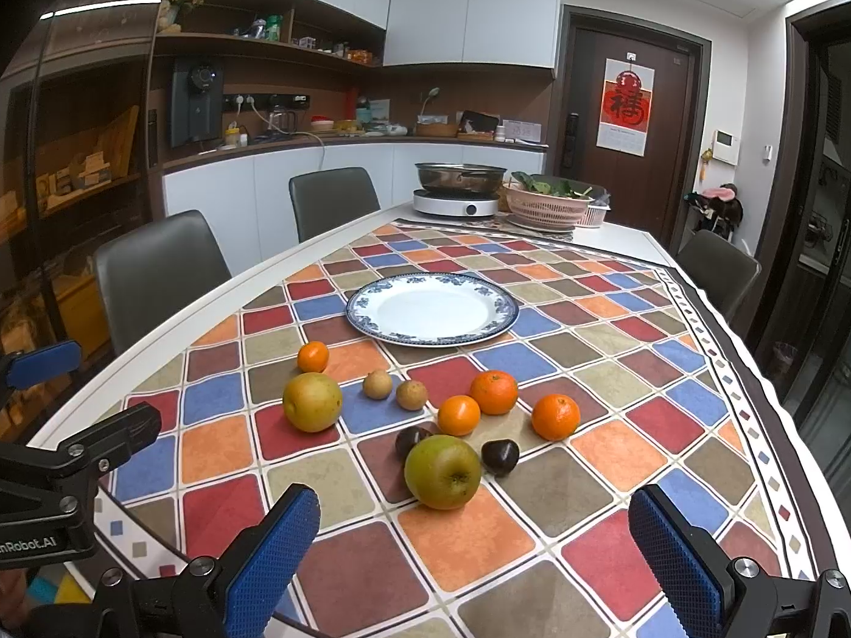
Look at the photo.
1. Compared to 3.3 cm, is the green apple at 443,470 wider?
Yes.
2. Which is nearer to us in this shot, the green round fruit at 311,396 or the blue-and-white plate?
green round fruit
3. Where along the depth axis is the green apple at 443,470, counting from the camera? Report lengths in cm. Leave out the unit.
22.1
